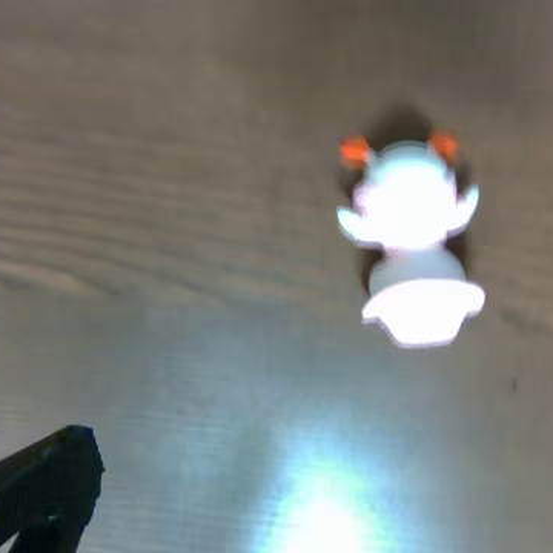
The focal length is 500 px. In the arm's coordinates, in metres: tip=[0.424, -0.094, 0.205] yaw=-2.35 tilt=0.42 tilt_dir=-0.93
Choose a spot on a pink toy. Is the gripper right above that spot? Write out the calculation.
Pink toy: pixel (410, 212)
Spot straight below the gripper: (302, 316)
Offset right in the image: about 0.056 m
Offset up in the image: about 0.060 m
Image right, in the arm's axes = (cos(yaw), sin(yaw)) = (cos(-2.35), sin(-2.35)) = (-0.703, -0.711)
Image up, in the arm's axes = (-sin(yaw), cos(yaw)) = (0.711, -0.703)
Move = offset right * image right + offset up * image up = 0.056 * (-0.703, -0.711) + 0.060 * (0.711, -0.703) = (0.003, -0.082) m
New position = tip + move = (0.424, -0.094) + (0.003, -0.082) = (0.427, -0.176) m
Length of the move = sqrt(0.003^2 + (-0.082)^2) = 0.082 m
Lined up (within 0.02 m)? 0.082 >= 0.02, so no
